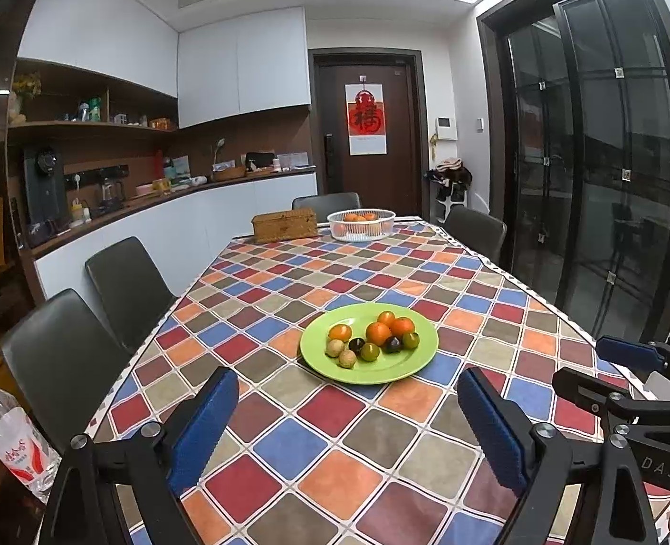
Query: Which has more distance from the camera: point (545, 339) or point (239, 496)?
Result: point (545, 339)
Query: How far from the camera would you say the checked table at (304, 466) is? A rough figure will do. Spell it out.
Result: twenty-six centimetres
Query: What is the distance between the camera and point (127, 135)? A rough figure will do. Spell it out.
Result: one hundred forty-two centimetres
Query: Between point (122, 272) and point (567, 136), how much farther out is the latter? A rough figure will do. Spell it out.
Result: fifteen centimetres
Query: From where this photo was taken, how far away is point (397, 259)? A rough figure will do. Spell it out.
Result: eighty-three centimetres
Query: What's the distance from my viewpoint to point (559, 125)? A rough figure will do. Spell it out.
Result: one hundred thirteen centimetres
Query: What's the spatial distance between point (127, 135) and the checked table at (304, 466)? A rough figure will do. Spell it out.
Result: two hundred ten centimetres
